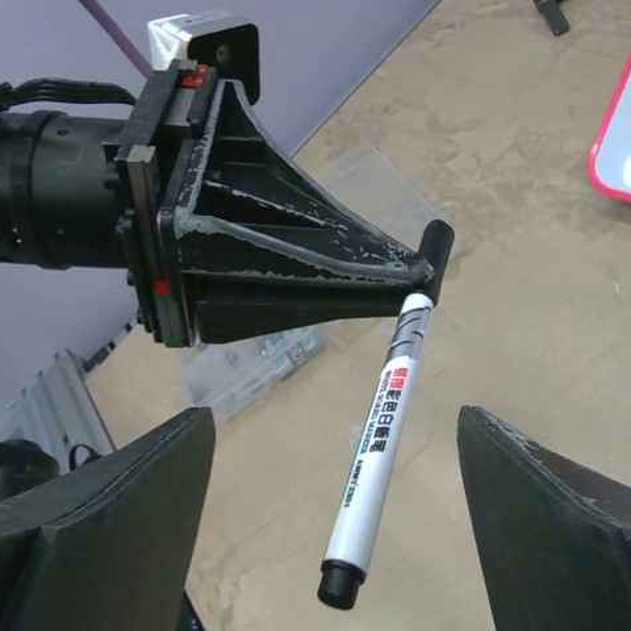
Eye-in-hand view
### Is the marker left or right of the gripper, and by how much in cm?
Right: 0.3 cm

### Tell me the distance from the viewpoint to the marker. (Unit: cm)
Approximately 12.8 cm

